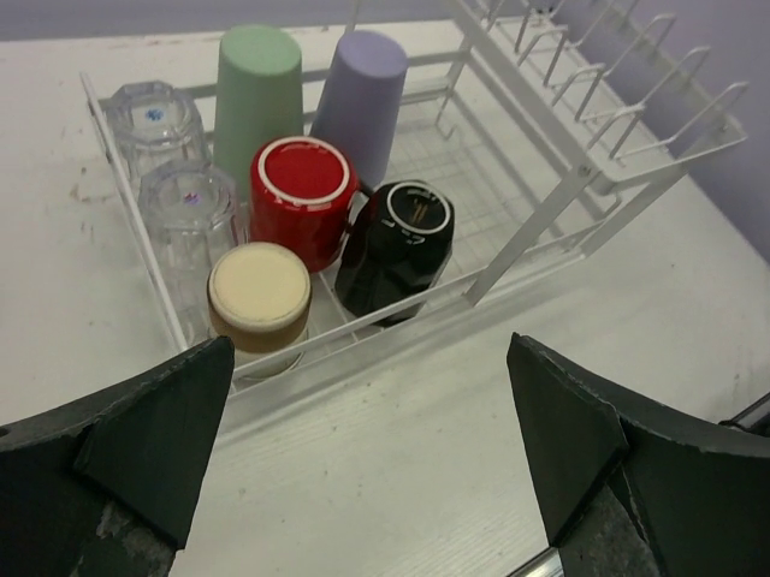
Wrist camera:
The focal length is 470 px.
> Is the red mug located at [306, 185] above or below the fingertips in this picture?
In the picture, the red mug located at [306, 185] is above the fingertips.
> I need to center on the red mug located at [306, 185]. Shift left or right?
Left, judging by the image.
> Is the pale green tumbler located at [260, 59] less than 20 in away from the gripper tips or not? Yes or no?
Yes.
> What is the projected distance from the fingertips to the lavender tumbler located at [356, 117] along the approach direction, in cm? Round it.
Roughly 30 cm.
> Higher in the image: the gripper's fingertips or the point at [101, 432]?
In the image, the gripper's fingertips appear higher than the point at [101, 432].
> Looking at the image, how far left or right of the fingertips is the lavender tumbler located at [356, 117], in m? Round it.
Probably 0.02 m left.
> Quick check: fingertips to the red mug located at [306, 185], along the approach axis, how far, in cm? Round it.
21 cm from the fingertips.
